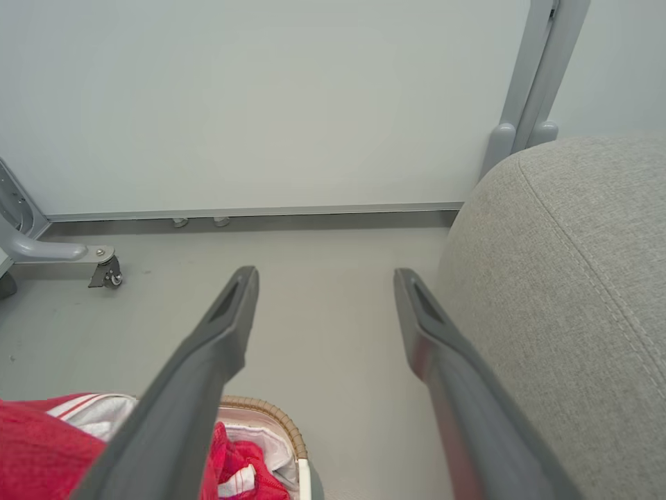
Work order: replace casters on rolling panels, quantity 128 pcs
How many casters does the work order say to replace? 128 pcs
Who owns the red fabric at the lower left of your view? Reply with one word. Unknown
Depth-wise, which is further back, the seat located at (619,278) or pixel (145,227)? Pixel (145,227) is the more distant one.
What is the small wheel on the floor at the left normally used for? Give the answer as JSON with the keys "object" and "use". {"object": "caster wheel", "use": "letting a stand or piece of furniture roll across the floor"}
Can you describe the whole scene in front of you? I'm looking down at a plain grey floor, with large white panels in grey frames standing across the back. A rounded piece of furniture covered in grey fabric is on the right, and a container holding red and white cloth is at the lower left. My two dark gripper fingers reach in from the bottom.
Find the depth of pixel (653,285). Roughly 18.9 centimeters from the viewpoint.
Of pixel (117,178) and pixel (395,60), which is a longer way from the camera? Pixel (117,178), I'd say.
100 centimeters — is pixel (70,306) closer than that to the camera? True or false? True
